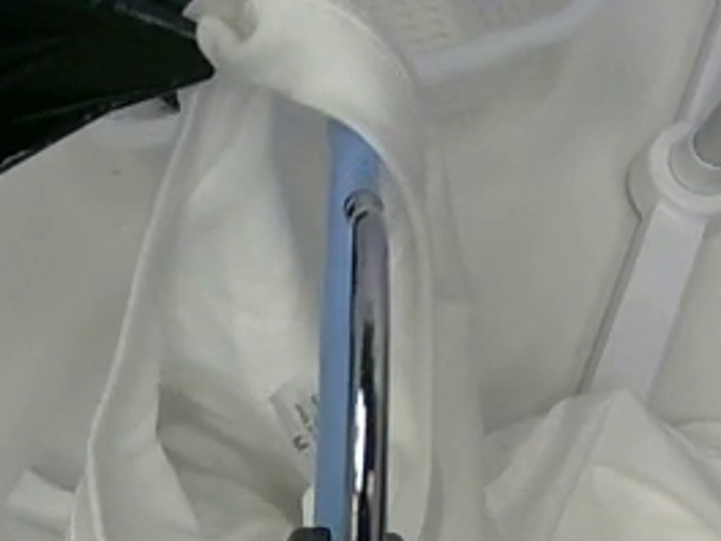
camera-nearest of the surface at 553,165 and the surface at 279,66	the surface at 279,66
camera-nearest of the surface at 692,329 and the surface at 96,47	the surface at 96,47
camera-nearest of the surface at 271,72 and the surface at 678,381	the surface at 271,72
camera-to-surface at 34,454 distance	51 centimeters
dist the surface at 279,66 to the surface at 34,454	34 centimeters
